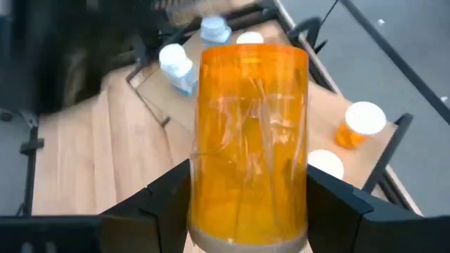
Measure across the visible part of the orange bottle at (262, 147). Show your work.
Actual span ≈ 4.3 cm
Edges: (195, 147), (306, 147)
Span in the image = 306 − 195 = 111 px
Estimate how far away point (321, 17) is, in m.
1.82
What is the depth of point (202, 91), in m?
0.09
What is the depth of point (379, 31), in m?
1.69
